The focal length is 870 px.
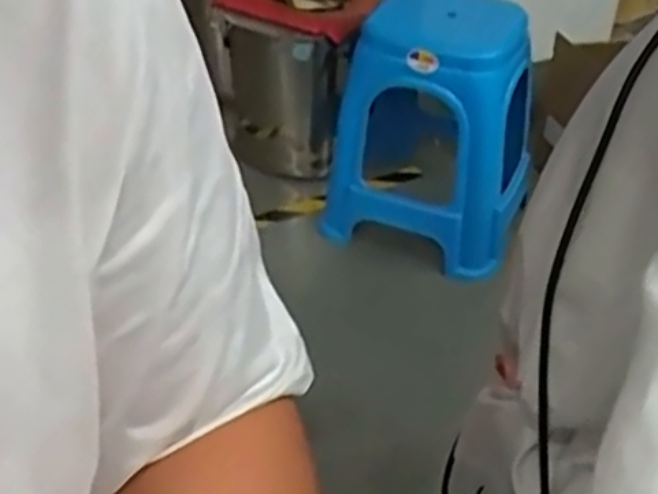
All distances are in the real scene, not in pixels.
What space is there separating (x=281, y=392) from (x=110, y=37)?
0.676 ft

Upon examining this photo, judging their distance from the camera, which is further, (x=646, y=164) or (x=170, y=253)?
(x=646, y=164)

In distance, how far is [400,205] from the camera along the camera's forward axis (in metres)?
1.714

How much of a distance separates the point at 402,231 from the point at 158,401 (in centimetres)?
133.8

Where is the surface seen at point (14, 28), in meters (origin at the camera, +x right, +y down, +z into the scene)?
(-0.084, -0.059, 0.240)

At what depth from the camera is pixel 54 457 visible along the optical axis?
0.973ft

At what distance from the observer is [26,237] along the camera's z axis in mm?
254

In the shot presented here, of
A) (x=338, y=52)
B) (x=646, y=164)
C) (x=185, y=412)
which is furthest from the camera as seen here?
(x=338, y=52)

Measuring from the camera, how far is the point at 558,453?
0.571 meters

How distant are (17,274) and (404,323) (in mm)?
1403

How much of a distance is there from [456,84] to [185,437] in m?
1.269

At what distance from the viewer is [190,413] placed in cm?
37.7

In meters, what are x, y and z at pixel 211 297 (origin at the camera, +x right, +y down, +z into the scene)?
(-0.047, 0.020, 0.354)

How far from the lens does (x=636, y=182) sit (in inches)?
18.98

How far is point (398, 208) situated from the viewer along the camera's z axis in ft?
5.636

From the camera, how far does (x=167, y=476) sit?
0.378m

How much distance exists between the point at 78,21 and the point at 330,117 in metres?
1.639

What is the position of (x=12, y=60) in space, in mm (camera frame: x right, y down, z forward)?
(-85, -50, 241)

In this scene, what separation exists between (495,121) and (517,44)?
16.5cm

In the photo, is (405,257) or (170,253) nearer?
(170,253)

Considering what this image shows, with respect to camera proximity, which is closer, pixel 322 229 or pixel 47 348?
pixel 47 348

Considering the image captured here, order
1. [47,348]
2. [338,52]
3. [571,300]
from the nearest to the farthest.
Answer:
[47,348] → [571,300] → [338,52]

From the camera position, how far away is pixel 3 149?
0.244 metres
